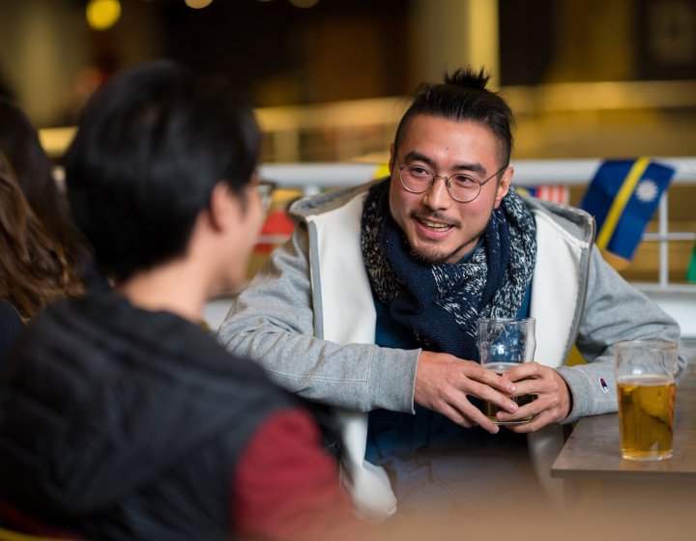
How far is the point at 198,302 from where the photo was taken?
997 millimetres

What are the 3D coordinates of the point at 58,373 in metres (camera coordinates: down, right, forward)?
(0.09, -0.24, 0.90)

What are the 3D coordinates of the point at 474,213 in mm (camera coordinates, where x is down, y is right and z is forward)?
(-102, 223, 1896)

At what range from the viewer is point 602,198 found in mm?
2648

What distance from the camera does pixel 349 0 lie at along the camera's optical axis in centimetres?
1331

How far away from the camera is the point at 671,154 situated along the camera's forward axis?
376 inches

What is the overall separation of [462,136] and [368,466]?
2.01ft

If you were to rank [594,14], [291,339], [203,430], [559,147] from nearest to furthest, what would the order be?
[203,430]
[291,339]
[559,147]
[594,14]

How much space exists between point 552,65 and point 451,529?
442 inches

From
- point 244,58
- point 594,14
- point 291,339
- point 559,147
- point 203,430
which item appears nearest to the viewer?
point 203,430

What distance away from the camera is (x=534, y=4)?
11.4 meters

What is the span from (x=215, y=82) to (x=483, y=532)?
1.52 ft

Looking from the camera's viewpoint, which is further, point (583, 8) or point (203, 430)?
point (583, 8)

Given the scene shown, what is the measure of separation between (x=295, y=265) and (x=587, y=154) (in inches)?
285

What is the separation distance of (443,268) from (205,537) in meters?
1.08

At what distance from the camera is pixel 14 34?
11.4m

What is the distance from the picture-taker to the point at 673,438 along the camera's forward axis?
61.1 inches

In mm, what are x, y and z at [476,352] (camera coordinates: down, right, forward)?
(144, 226, 1892)

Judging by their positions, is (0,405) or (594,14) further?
(594,14)

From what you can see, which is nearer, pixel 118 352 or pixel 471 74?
pixel 118 352

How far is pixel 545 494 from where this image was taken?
1.93 metres

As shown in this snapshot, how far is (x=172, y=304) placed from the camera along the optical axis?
99 centimetres

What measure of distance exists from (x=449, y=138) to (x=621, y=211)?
2.81 ft
